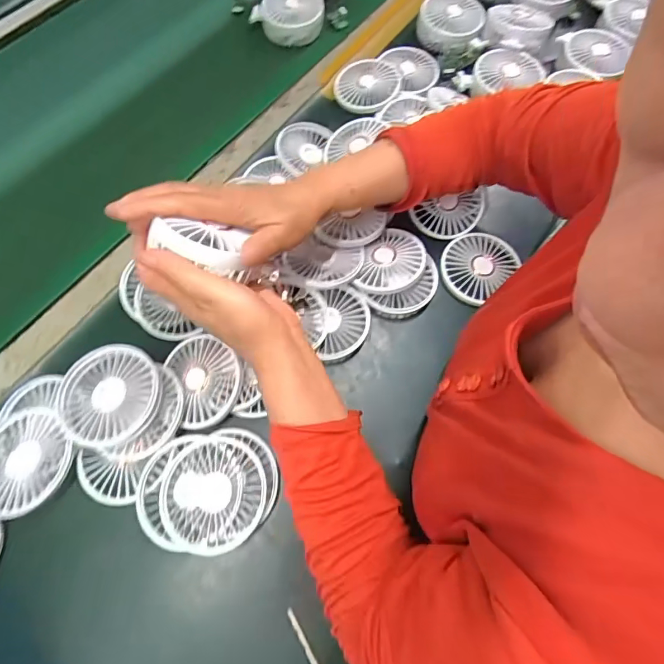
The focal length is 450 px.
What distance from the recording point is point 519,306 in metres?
0.32

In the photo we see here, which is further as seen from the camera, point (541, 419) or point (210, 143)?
point (210, 143)

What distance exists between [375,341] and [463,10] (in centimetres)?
48.6

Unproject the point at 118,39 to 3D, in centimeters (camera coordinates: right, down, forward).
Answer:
(-32.3, -44.3, 61.8)

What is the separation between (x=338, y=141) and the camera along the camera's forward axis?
0.52m

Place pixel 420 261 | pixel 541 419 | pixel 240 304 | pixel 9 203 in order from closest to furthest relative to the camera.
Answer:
1. pixel 541 419
2. pixel 240 304
3. pixel 420 261
4. pixel 9 203

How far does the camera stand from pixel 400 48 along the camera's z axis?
0.59 meters

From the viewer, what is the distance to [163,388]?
0.43m

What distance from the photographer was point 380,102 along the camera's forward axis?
55.8cm

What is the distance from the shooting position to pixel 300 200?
0.36m

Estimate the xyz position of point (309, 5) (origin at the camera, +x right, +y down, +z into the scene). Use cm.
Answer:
(-3.1, -46.0, 57.6)

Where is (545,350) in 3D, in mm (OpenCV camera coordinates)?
(133, 10, 284)

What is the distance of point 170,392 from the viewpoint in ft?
1.40

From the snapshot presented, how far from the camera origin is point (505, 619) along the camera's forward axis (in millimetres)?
190

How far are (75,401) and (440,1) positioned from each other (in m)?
0.67

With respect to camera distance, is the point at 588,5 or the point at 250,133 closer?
the point at 250,133

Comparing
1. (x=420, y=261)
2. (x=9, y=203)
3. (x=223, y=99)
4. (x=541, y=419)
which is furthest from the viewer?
(x=223, y=99)

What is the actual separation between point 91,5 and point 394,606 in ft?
2.69

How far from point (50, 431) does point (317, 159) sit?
1.302ft

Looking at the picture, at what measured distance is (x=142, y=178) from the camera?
0.56 meters

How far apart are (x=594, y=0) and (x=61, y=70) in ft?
2.57

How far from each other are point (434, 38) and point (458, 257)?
332mm

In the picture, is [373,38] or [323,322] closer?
[323,322]
